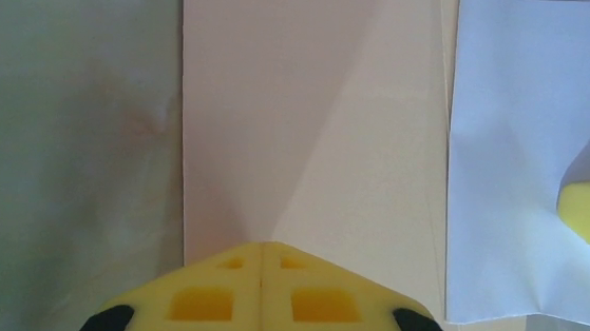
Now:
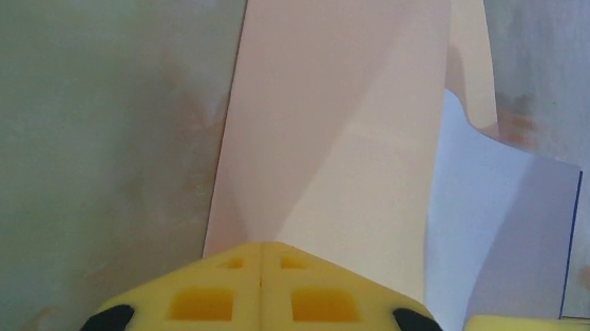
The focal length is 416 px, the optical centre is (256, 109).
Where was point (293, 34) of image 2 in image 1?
[244, 11]
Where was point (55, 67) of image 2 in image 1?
out of view
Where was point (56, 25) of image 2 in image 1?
out of view
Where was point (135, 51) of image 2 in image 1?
[56, 73]
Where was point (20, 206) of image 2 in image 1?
out of view
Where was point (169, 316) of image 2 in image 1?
on the gripper
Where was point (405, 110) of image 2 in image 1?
[399, 61]
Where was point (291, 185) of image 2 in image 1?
[273, 171]
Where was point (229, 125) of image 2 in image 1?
[185, 126]
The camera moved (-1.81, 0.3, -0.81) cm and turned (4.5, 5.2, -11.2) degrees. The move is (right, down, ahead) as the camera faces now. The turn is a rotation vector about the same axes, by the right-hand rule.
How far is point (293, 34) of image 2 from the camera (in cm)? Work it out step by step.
Same point in image 1: (244, 11)
Lens distortion: small
Without the rotation = (244, 11) rotated by (-4.5, -5.2, 11.2) degrees = (223, 40)
Shift in x = 223 - 293 = -70 px
Pixels from centre = 223 - 256 = -33 px
Depth = (focal length * move right - pixels from centre * move ahead) / shift = (416 * (-1.81) - (-33) * (-0.81)) / (-70) = (-752.96 - 26.73) / (-70) = -779.69 / (-70) = 11.1 cm
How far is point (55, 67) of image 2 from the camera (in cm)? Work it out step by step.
Same point in image 1: out of view, so can't triangulate
Estimated depth ~ 7.0 cm
